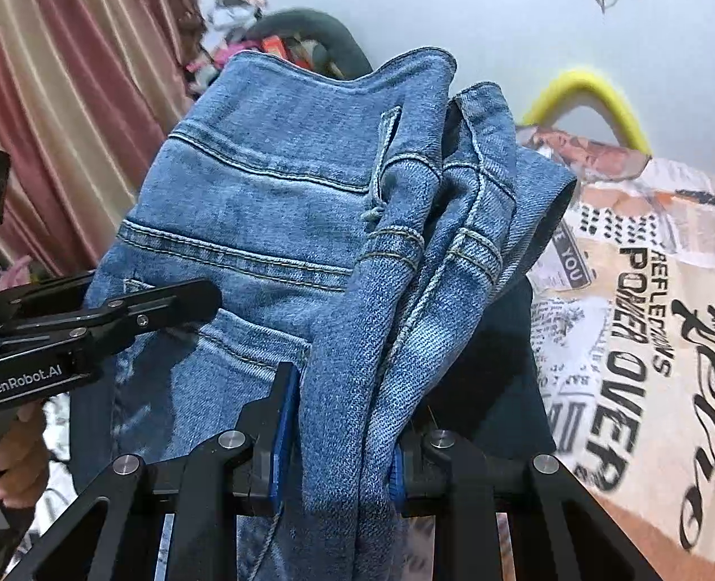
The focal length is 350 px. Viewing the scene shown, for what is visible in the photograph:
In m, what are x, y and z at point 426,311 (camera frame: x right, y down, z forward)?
(0.019, 0.006, 0.094)

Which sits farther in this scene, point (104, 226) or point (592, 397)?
point (104, 226)

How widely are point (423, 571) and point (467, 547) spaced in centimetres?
18.5

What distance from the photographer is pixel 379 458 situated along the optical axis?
8.1 centimetres

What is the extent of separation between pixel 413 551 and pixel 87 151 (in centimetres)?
161.2

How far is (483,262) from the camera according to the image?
9.6 cm

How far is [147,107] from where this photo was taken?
3.877ft

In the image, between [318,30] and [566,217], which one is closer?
[566,217]

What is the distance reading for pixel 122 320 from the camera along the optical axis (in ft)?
0.32

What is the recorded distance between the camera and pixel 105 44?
91.4cm

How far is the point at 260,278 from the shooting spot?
0.450 feet

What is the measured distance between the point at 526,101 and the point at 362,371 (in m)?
1.36

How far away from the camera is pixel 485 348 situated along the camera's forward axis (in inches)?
9.57

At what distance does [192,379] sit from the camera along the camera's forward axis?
0.13m

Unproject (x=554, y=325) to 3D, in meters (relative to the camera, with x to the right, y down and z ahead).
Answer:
(0.188, 0.033, 0.294)

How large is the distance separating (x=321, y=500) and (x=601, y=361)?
255 millimetres

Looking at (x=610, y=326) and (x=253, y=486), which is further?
(x=610, y=326)

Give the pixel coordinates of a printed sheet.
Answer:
(680,344)
